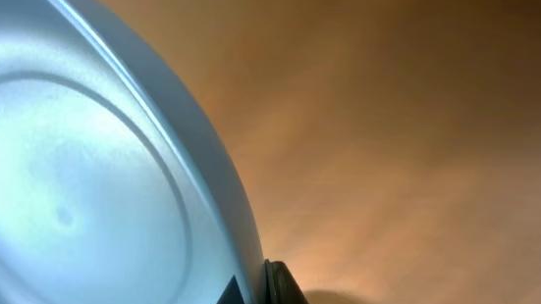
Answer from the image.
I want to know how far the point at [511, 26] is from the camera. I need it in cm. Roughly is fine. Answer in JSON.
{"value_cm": 31}
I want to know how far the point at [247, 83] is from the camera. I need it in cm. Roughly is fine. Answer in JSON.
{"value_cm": 44}
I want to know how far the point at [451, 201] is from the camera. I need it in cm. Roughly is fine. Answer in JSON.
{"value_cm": 30}
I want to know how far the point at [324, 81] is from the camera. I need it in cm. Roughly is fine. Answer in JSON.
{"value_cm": 39}
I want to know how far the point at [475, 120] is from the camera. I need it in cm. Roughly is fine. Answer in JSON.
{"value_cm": 31}
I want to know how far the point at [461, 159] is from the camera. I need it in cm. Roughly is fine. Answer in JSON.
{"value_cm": 31}
